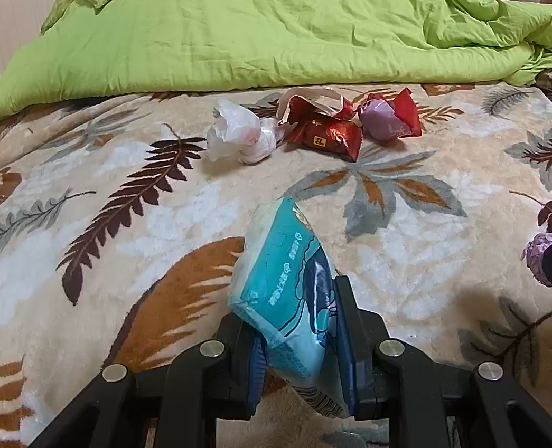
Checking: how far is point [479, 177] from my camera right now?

about 26.9 centimeters

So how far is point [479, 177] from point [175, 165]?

about 30.1 centimeters

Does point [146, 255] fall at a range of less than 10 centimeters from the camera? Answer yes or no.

no

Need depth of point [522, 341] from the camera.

about 13.8 centimeters

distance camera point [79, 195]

about 26.8 centimeters

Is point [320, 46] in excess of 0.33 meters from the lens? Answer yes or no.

yes

